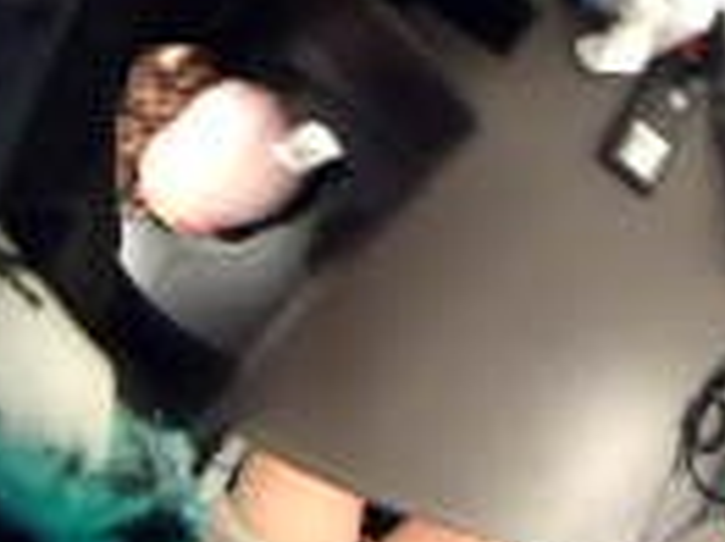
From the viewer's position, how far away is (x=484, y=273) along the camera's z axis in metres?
0.423

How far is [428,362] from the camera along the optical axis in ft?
1.405

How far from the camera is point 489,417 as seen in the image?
43.2cm

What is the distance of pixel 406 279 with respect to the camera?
42.4 centimetres

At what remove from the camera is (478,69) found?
1.342ft

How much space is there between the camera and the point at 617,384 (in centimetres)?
43.1

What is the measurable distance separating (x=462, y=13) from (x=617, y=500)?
0.573m

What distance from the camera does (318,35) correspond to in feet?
0.966

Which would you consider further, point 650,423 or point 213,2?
point 650,423

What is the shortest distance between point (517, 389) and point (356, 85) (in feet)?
1.117

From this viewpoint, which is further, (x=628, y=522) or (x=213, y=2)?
(x=628, y=522)

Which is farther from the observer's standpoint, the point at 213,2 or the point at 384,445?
the point at 384,445

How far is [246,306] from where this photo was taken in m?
0.372

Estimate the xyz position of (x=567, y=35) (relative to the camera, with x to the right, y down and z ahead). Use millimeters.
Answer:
(229, -280, 403)

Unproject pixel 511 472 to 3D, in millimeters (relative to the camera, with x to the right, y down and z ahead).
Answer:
(144, 231, 437)

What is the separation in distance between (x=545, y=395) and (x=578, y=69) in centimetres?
38.6

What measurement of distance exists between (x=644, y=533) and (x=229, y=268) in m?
0.594

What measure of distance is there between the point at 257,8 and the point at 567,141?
1.134ft

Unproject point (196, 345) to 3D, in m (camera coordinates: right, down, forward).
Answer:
(-0.140, 0.064, 0.365)

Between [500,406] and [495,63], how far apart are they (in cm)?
37.7

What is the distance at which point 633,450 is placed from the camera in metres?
0.436
